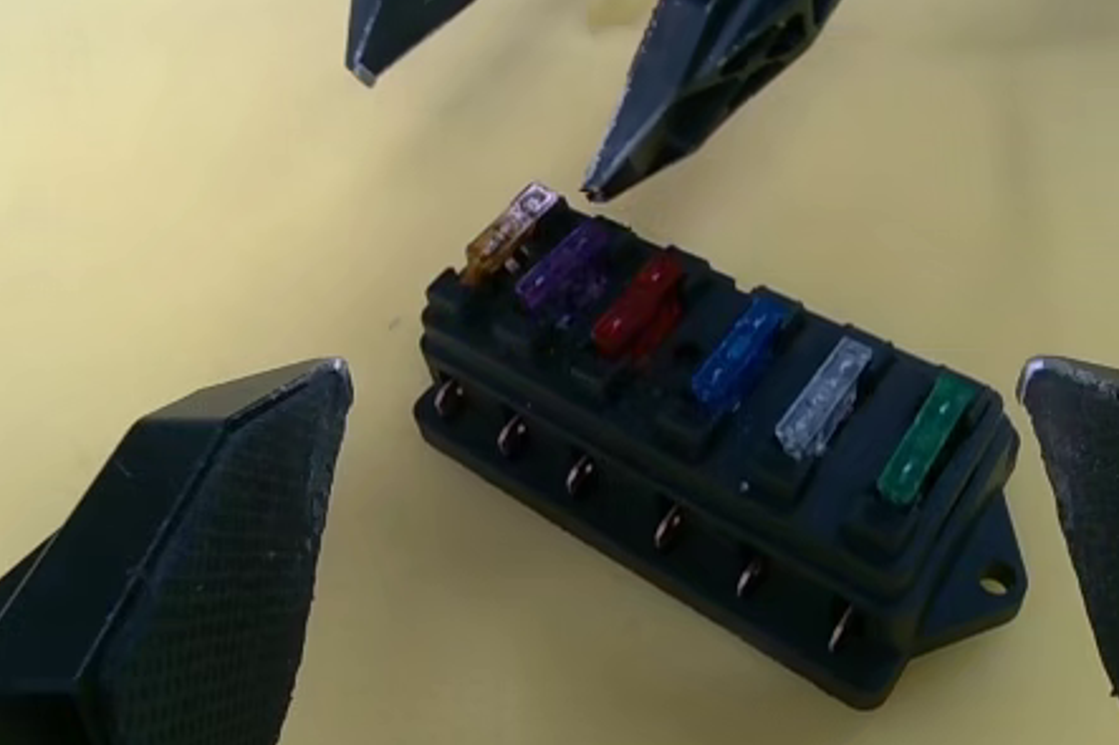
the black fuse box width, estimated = 5.2 cm
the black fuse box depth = 14.4 cm
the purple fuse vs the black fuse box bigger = The black fuse box
